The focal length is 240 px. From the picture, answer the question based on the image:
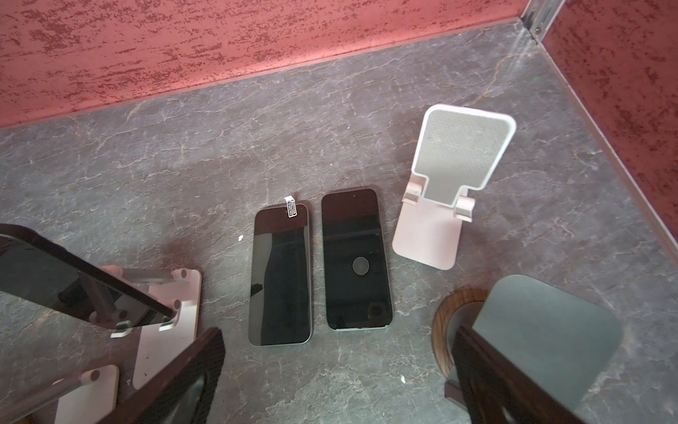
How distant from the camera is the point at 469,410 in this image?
0.271 ft

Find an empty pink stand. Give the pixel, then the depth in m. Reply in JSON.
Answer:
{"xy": [440, 223], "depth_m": 0.267}

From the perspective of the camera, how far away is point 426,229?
0.877 ft

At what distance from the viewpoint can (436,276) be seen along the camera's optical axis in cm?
25.5

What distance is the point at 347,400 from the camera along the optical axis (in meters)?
0.23

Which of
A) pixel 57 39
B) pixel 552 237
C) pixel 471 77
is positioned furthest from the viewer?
pixel 57 39

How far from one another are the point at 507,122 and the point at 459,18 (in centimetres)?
34.1

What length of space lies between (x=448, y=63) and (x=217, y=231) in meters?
0.41

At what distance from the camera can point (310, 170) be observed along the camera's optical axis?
0.33 m

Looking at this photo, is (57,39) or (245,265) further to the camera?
(57,39)

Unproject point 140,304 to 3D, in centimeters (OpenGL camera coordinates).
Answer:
(-17.0, -8.0, -20.8)

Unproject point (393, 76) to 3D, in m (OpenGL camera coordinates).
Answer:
(0.092, 0.189, -0.373)

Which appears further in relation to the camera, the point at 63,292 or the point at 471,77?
the point at 471,77

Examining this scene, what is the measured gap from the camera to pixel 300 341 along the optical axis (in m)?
0.24

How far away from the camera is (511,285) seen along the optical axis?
0.16 metres

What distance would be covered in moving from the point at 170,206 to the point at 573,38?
644 mm

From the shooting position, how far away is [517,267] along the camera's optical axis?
0.25m

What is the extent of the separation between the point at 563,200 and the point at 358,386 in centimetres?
28.7

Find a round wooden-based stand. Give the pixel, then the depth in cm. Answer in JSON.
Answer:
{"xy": [446, 322], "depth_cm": 23.0}
